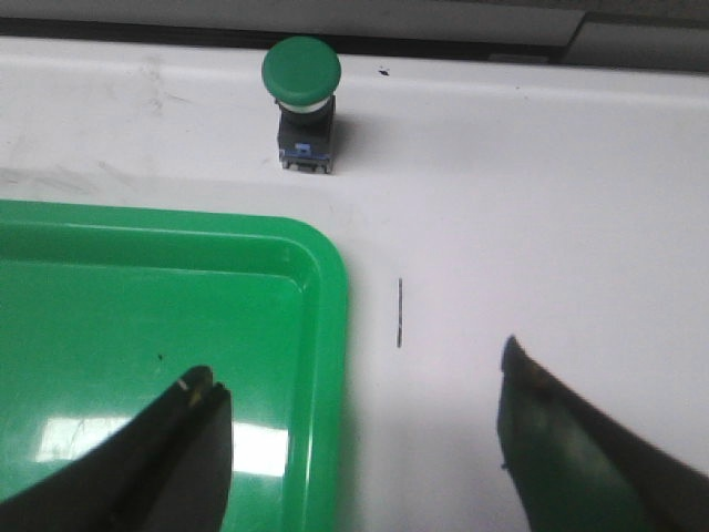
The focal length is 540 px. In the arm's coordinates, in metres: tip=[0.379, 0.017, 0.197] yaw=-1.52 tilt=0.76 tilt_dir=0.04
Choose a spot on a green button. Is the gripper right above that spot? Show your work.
Green button: pixel (301, 71)
Spot straight below the gripper: (362, 449)
Error right in the picture ≈ -0.024 m
Error up in the picture ≈ 0.168 m
Picture right, in the arm's axes = (cos(yaw), sin(yaw)) = (cos(-1.52), sin(-1.52)) = (0.051, -0.999)
Picture up, in the arm's axes = (-sin(yaw), cos(yaw)) = (0.999, 0.051)
Move = error right × picture right + error up × picture up = -0.024 × (0.051, -0.999) + 0.168 × (0.999, 0.051) = (0.167, 0.033) m
New position = tip + move = (0.379, 0.017) + (0.167, 0.033) = (0.546, 0.050) m
Distance to move = √(0.167² + 0.033²) = 0.170 m
Lined up (within 0.02 m)? 0.170 ≥ 0.02, so no
